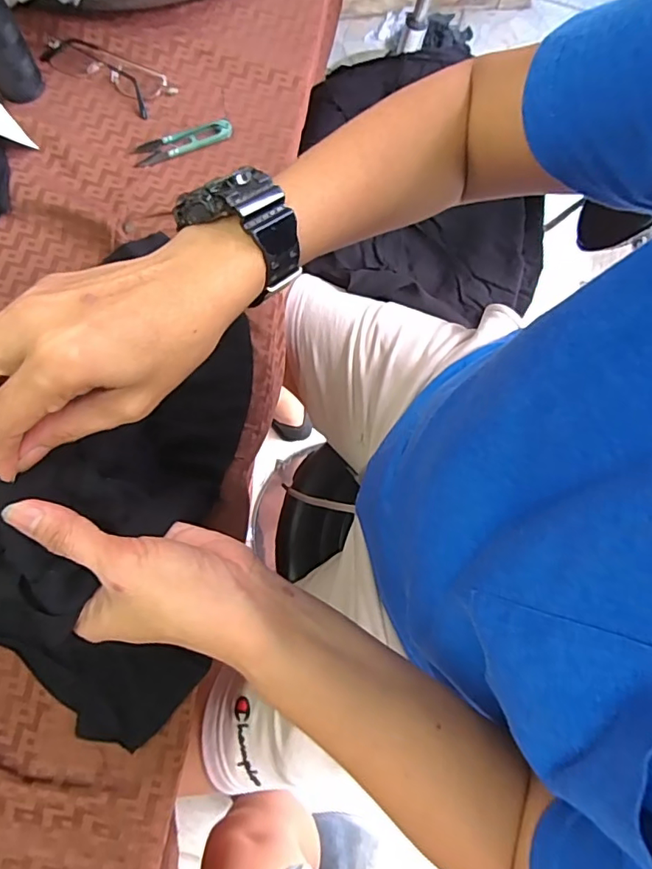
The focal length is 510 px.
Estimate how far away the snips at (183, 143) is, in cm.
51.1
